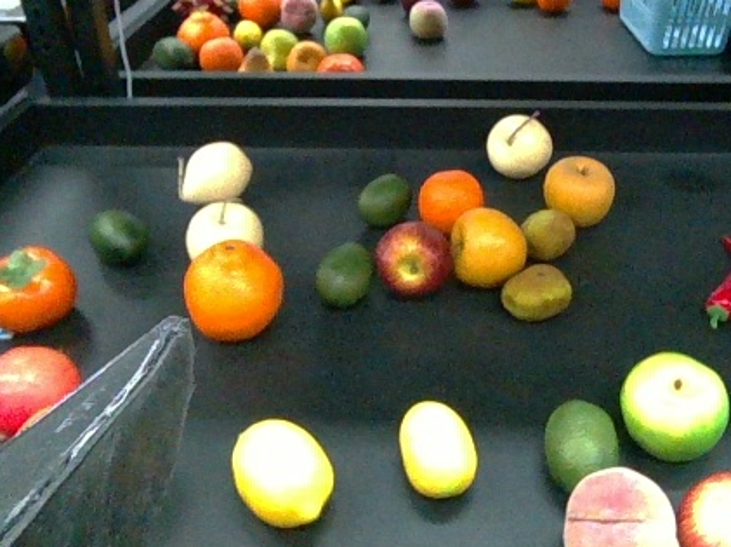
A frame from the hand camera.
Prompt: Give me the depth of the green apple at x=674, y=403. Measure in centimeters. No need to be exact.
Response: 54 cm

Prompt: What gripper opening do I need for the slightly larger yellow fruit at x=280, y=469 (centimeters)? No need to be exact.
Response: 9 cm

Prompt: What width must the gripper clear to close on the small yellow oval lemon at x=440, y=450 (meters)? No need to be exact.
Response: 0.06 m

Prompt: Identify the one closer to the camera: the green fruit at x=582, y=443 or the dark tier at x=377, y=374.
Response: the green fruit

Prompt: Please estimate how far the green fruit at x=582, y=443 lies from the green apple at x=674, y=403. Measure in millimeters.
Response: 82 mm

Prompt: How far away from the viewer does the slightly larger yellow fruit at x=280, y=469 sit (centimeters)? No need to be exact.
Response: 50 cm

